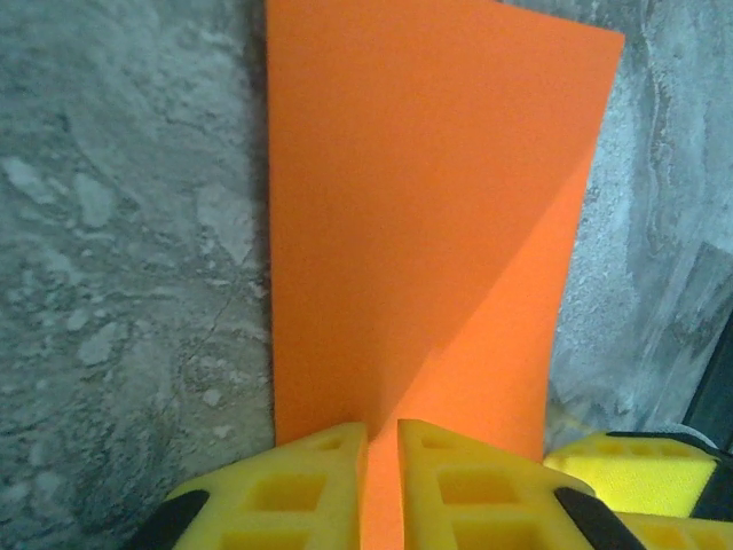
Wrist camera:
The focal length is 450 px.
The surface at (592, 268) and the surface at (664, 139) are 0.054 metres apart.
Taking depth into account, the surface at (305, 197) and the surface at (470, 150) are 0.037 metres apart.
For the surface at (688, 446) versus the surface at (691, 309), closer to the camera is the surface at (688, 446).
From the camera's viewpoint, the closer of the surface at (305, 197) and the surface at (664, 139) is the surface at (305, 197).
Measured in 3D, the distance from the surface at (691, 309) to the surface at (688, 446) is 0.140 metres.
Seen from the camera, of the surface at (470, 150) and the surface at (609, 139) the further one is the surface at (609, 139).
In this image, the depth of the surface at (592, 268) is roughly 0.149 metres.
